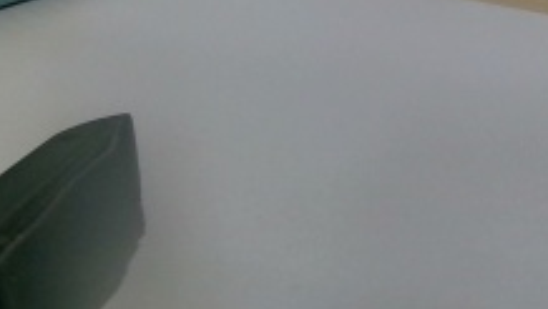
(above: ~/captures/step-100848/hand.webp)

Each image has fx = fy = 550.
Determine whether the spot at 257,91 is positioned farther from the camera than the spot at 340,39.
no
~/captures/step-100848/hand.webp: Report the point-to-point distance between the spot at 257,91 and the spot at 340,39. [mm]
My estimate is 92 mm.
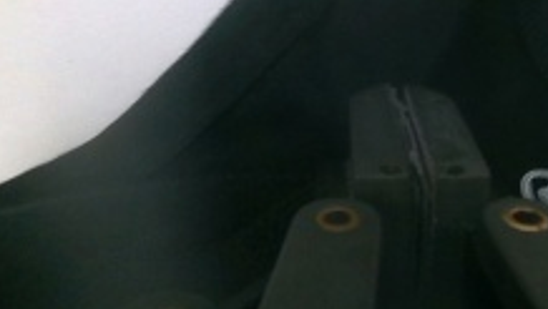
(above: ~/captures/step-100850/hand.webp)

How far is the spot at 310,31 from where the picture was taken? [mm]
That's 116 mm.
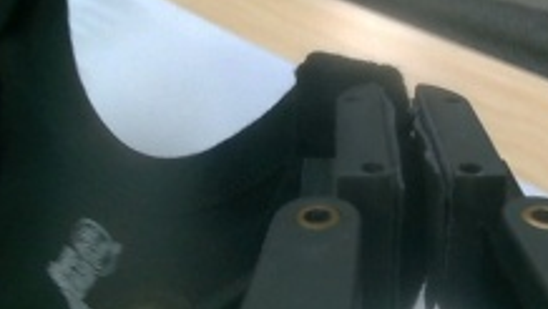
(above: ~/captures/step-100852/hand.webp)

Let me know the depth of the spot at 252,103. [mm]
Looks like 360 mm.
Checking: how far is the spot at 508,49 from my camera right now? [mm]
I'd estimate 1309 mm.
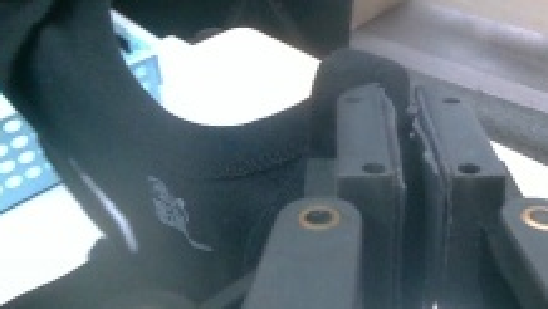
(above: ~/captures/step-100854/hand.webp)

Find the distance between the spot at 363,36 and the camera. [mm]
Maybe 2010 mm.
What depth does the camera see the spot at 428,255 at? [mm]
It's 84 mm away.
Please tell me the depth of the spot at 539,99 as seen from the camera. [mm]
Close to 1574 mm.
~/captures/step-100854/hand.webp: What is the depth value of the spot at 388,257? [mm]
It's about 78 mm away.
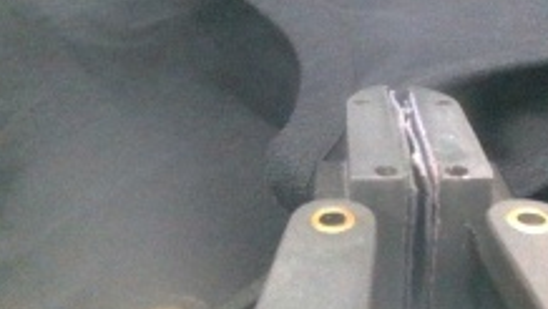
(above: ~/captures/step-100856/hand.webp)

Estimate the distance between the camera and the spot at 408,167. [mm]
82 mm or so.
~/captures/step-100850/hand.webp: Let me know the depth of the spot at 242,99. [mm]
It's roughly 107 mm from the lens.
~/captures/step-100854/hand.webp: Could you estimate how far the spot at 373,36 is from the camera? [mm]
I'd say 2002 mm.
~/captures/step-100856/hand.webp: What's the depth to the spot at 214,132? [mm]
Estimated at 225 mm.
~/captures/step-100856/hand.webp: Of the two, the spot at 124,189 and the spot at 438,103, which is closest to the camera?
The spot at 438,103, it seems.
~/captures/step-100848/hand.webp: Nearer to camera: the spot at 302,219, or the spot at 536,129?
I'd say the spot at 302,219.
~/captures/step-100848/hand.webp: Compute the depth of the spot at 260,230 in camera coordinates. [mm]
Estimated at 232 mm.
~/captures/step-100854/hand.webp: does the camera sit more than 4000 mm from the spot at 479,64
no
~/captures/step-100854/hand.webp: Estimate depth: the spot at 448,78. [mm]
About 1722 mm.
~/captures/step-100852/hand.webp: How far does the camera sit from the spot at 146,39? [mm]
Depth: 432 mm.
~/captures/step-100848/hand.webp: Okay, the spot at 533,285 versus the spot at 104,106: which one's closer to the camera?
The spot at 533,285, by the look of it.
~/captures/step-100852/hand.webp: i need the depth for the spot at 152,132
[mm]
361 mm or so.
